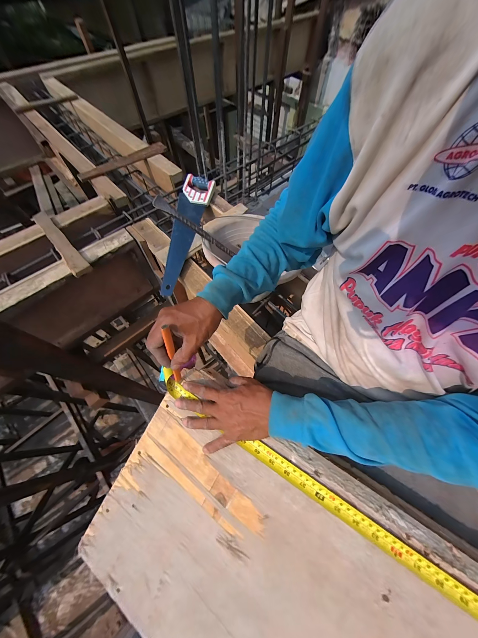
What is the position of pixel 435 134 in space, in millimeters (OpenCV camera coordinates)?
(136, -128, 145)

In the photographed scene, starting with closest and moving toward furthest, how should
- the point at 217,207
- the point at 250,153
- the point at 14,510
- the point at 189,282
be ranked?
the point at 189,282 → the point at 217,207 → the point at 250,153 → the point at 14,510

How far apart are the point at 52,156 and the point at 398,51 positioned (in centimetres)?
257.3

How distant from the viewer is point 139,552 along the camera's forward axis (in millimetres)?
340

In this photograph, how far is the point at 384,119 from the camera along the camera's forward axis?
0.15 metres

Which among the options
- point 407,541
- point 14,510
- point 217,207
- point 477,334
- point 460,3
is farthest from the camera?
point 14,510

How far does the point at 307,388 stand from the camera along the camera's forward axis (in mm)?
394

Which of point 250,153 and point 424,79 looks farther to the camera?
point 250,153

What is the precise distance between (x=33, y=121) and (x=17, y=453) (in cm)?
252.5

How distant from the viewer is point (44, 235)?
734 mm

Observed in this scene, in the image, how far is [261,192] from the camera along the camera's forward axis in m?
1.30

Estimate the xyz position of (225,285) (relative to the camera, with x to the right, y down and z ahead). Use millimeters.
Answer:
(-21, -50, 313)

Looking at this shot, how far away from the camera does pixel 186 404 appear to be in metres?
0.35

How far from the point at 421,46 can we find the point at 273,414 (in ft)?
1.18

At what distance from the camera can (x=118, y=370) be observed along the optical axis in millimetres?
1965

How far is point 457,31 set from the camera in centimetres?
11.8

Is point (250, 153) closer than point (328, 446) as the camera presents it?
No

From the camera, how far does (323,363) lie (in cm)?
40.3

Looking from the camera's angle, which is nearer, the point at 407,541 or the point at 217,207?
the point at 407,541

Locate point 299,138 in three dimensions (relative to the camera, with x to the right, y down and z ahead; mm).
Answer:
(346, -1033, 1192)

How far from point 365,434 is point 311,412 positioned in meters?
0.07

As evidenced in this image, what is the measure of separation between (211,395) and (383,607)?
33.9 cm

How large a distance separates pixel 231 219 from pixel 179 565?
72.5cm
